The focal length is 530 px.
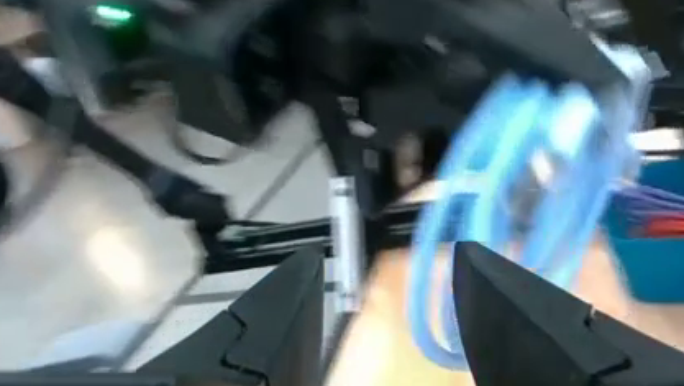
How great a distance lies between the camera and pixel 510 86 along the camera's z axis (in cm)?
16.4

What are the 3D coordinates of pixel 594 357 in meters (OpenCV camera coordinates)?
(0.029, 0.019, 0.062)

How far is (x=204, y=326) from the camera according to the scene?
69mm

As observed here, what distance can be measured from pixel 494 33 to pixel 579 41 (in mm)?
26

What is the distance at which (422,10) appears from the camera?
170 millimetres

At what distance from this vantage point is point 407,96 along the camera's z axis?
0.609 ft

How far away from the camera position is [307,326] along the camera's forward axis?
8.1cm

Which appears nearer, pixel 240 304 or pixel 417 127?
pixel 240 304

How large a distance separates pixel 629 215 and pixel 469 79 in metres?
0.357

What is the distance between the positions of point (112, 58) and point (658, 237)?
39.4 cm

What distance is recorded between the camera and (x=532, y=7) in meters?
0.169

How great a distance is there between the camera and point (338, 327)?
56.1cm

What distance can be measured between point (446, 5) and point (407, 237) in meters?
0.493

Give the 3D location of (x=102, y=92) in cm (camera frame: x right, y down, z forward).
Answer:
(-9.7, -4.1, 21.1)

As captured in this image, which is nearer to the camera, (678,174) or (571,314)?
(571,314)

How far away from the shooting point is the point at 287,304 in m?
0.076

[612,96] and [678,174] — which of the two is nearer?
[612,96]
